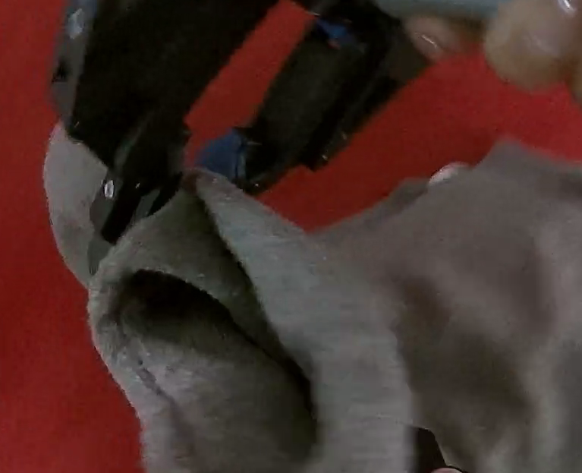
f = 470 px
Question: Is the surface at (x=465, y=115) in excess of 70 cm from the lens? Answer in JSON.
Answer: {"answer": false}

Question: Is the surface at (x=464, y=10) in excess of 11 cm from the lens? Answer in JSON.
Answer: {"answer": false}

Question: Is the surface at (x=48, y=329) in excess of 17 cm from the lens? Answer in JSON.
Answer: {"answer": true}

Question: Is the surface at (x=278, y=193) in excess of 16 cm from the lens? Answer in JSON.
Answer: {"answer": true}

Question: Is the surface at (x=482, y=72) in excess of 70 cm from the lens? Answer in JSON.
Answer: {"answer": false}

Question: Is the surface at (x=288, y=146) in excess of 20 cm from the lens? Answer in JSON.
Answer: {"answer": false}

